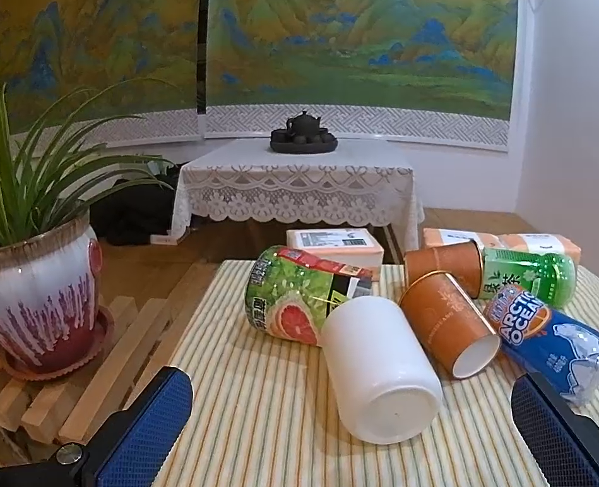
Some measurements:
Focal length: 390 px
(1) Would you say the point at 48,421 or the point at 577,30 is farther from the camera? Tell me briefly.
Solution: The point at 577,30.
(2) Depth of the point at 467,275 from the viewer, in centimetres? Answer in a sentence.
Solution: I'd say 41 cm.
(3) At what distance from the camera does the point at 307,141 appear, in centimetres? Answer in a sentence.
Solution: I'd say 132 cm.
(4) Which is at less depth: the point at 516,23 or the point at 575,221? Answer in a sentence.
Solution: The point at 575,221 is the nearer one.
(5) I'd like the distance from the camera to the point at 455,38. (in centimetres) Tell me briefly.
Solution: Estimated at 154 cm.
